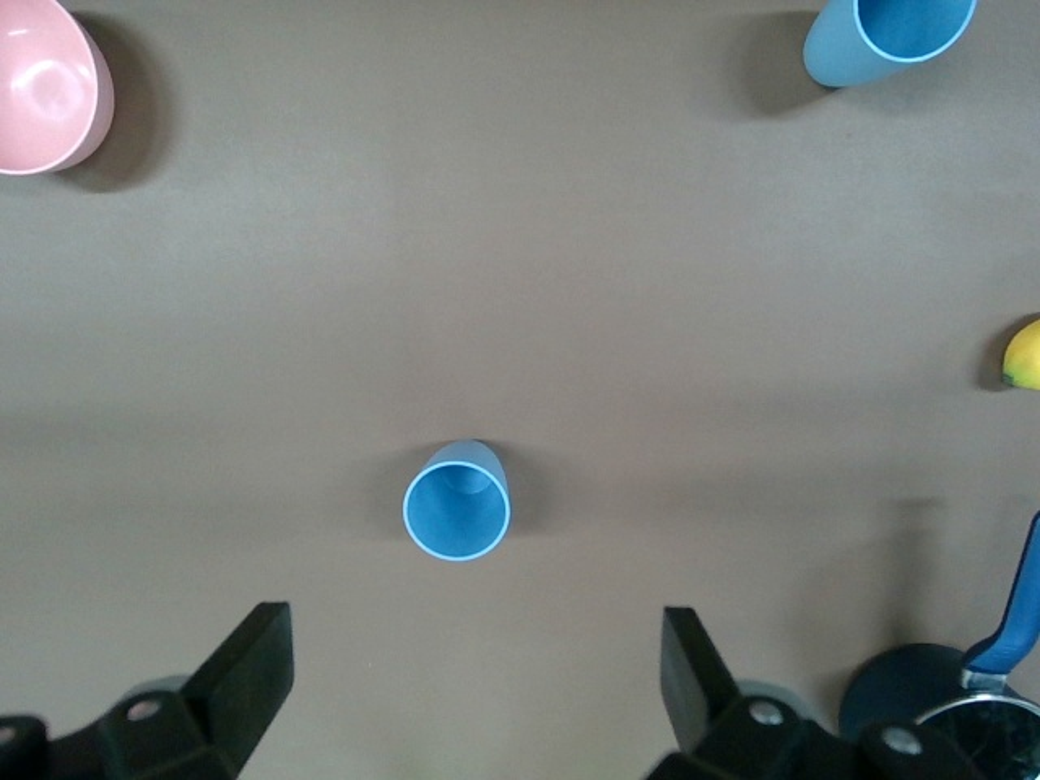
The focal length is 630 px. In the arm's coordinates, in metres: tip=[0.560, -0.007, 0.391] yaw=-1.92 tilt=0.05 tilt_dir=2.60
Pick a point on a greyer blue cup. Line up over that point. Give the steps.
Greyer blue cup: pixel (457, 502)
Spot straight below the gripper: (511, 386)
Error right in the picture ≈ -0.049 m
Error up in the picture ≈ -0.098 m
Picture right, in the arm's axes = (cos(yaw), sin(yaw)) = (cos(-1.92), sin(-1.92)) = (-0.342, -0.940)
Picture up, in the arm's axes = (-sin(yaw), cos(yaw)) = (0.940, -0.342)
Move = error right × picture right + error up × picture up = -0.049 × (-0.342, -0.940) + (-0.098) × (0.940, -0.342) = (-0.075, 0.080) m
Goal = tip + move = (0.560, -0.007) + (-0.075, 0.080) = (0.485, 0.073) m
Distance to move = √((-0.075)² + 0.080²) = 0.110 m
Lined up before moving (within 0.02 m)? 0.110 ≥ 0.02, so no
